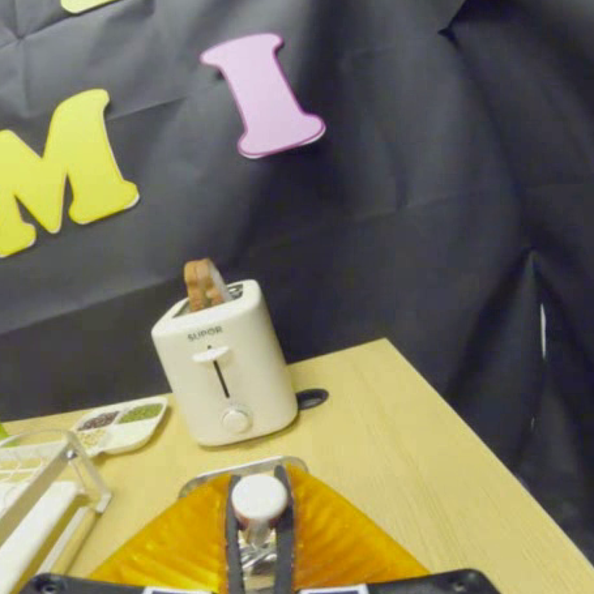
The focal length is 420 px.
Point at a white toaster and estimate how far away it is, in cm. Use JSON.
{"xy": [217, 342], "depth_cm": 41.6}
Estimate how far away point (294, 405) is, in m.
0.45
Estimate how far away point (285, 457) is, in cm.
39.5
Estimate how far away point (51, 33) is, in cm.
69.2
